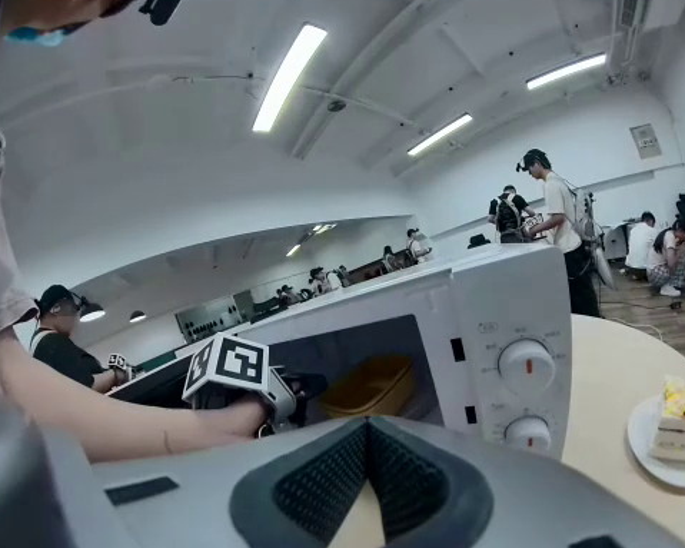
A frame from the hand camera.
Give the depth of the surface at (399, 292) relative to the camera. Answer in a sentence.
From the lens, the surface at (399, 292) is about 0.19 meters away.
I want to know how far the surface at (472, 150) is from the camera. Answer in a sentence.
Relative to the camera, the surface at (472, 150) sits at a depth of 3.69 meters.
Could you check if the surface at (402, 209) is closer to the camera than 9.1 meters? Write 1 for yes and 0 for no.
1
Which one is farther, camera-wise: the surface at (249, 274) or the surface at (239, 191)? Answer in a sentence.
Looking at the surface at (249, 274) and the surface at (239, 191), the one further back is the surface at (249, 274).
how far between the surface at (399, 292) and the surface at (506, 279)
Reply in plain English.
Straight-line distance, the surface at (399, 292) to the surface at (506, 279): 0.09 meters.
